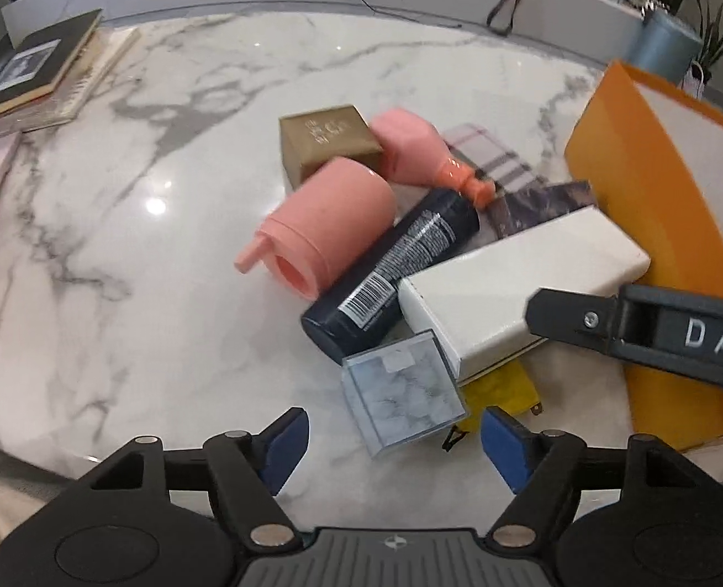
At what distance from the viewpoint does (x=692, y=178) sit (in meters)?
0.178

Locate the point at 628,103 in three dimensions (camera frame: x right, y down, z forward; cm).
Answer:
(19.5, -14.7, 23.7)

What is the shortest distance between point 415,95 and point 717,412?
369 millimetres

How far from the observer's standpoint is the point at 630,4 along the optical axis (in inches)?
46.85

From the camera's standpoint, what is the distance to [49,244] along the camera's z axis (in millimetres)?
263

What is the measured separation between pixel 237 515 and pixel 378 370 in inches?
4.93

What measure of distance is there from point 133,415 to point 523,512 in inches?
8.77

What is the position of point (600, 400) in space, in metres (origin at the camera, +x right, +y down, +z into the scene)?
(0.157, 0.070, 0.232)

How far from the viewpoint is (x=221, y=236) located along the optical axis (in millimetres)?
274

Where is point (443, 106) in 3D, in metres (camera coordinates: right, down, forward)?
(0.077, -0.185, 0.369)

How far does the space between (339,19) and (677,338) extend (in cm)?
55.5

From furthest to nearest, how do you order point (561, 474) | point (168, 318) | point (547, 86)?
1. point (547, 86)
2. point (168, 318)
3. point (561, 474)

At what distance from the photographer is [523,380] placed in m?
0.215

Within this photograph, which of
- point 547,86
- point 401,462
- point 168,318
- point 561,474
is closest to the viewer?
point 561,474

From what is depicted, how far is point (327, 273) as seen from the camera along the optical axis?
0.735 feet

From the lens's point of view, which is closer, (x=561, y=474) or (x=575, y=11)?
(x=561, y=474)

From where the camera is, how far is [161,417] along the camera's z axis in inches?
8.30

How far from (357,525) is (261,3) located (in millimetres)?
1838

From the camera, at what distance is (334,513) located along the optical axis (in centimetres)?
19.4

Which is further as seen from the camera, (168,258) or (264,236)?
(168,258)

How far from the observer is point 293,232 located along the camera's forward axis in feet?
0.708

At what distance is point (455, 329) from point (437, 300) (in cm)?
1.9

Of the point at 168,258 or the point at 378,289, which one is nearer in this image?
the point at 378,289
